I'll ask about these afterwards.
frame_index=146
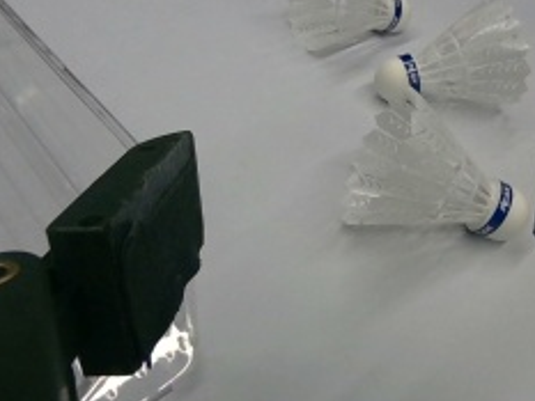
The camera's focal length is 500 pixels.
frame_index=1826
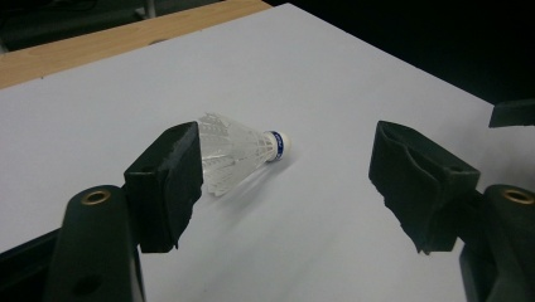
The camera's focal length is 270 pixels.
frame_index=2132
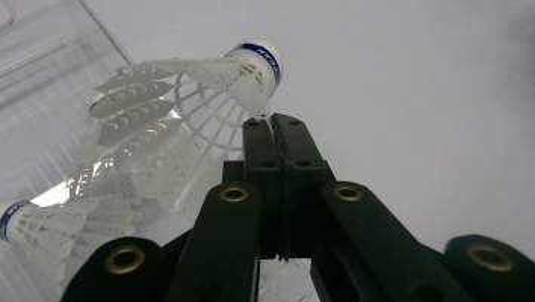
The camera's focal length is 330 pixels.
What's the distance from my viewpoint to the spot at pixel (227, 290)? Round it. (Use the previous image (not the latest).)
The range from the camera to the spot at pixel (227, 290) is 18 cm.
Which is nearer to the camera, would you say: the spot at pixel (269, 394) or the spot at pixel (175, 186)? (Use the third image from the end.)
Comparing how far the spot at pixel (269, 394) and the spot at pixel (175, 186) are from the camera, the nearer is the spot at pixel (175, 186).
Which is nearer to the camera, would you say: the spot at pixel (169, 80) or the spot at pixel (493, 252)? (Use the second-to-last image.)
Of the spot at pixel (169, 80) and the spot at pixel (493, 252), the camera is closer to the spot at pixel (493, 252).
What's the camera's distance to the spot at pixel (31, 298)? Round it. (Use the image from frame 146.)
Measured from the camera, the spot at pixel (31, 298) is 7 cm away.
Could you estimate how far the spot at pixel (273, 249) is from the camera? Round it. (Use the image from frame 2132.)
The camera is separated from the spot at pixel (273, 249) by 9 cm.
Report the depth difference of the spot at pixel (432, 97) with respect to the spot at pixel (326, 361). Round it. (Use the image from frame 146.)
The spot at pixel (432, 97) sits deeper in the scene than the spot at pixel (326, 361), by 11 cm.
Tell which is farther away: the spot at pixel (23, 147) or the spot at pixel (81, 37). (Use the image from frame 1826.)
Comparing the spot at pixel (23, 147) with the spot at pixel (81, 37), the object at greater depth is the spot at pixel (81, 37).
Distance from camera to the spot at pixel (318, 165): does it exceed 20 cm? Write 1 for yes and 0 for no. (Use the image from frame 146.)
1
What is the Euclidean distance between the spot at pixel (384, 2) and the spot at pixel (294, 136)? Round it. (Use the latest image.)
The spot at pixel (294, 136) lies at a distance from the spot at pixel (384, 2) of about 32 cm.
